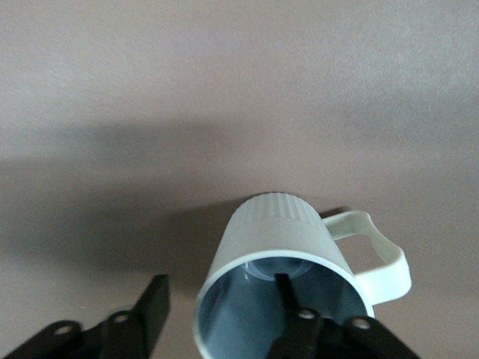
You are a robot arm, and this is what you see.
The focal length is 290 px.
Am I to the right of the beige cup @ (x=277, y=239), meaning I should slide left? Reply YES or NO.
NO
